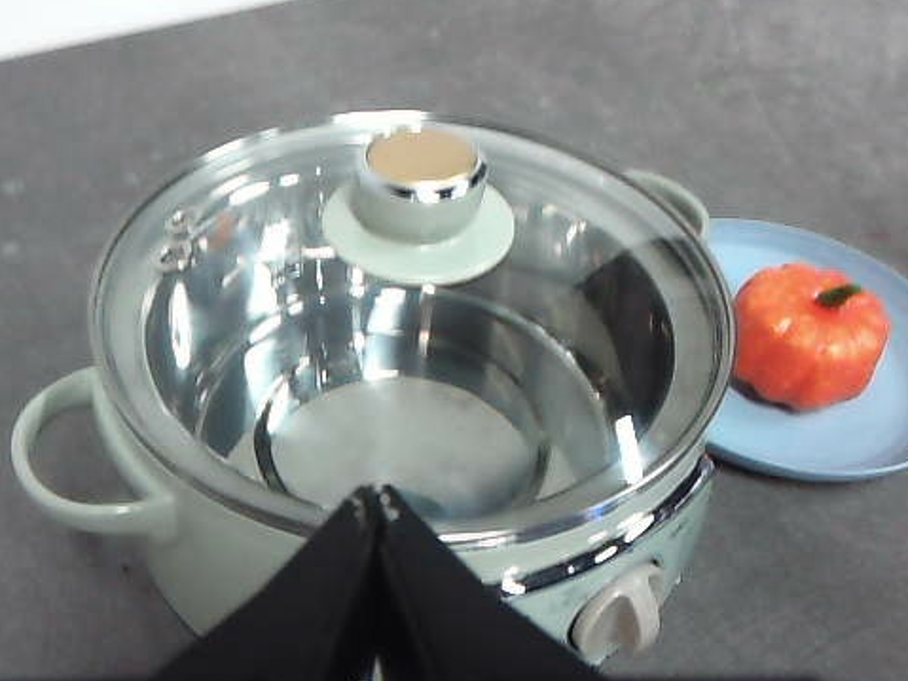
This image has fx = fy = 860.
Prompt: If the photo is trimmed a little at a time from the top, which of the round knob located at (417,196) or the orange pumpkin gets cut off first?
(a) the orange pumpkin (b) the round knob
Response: b

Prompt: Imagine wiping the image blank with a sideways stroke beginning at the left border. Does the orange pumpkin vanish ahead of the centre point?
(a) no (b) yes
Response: a

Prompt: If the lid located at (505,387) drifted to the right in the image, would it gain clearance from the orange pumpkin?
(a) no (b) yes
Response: a

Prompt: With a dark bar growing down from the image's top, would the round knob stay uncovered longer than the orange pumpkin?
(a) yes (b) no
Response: b

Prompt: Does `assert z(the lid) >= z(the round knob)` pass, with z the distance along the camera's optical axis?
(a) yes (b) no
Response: a

